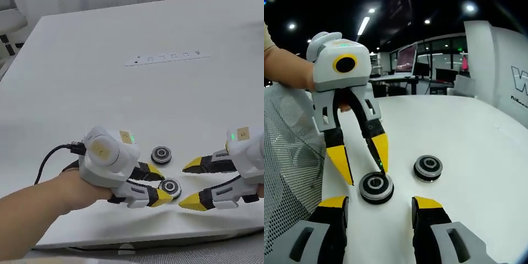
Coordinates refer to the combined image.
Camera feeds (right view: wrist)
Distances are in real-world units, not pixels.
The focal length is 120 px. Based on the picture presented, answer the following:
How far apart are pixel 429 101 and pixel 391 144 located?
15.86 inches

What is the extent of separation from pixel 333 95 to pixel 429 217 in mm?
163

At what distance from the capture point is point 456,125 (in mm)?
324

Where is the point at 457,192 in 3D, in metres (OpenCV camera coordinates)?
(0.091, 0.083, 0.133)

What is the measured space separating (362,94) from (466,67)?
2.527 m

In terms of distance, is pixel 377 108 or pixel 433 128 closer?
pixel 377 108

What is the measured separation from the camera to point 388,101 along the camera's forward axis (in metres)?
0.515

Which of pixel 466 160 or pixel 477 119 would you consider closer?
pixel 466 160

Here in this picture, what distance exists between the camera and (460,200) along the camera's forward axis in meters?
0.121

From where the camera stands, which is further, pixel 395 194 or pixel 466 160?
pixel 466 160

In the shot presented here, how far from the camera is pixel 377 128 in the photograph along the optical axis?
0.465 feet

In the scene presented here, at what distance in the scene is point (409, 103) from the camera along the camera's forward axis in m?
0.507

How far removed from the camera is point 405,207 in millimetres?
118

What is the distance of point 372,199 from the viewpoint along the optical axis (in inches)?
4.39

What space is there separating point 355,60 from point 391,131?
0.187 m

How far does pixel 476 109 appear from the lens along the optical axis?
0.537 metres

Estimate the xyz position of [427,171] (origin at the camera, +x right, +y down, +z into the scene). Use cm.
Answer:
(4.5, 5.3, 14.8)
